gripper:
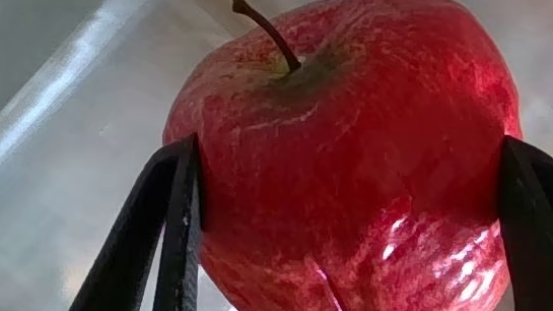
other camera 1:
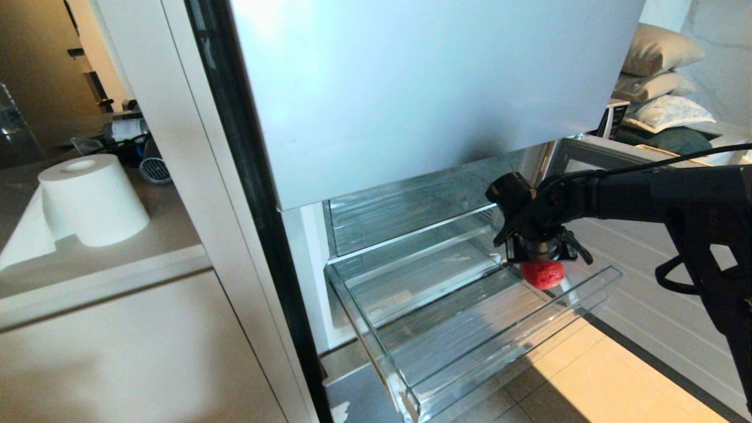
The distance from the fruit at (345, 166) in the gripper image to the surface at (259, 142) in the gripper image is 0.7 in.
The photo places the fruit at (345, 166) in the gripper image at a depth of 4.4 in.
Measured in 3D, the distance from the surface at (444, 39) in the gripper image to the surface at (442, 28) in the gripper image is 0.1 in.
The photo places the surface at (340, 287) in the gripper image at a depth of 4.5 in.
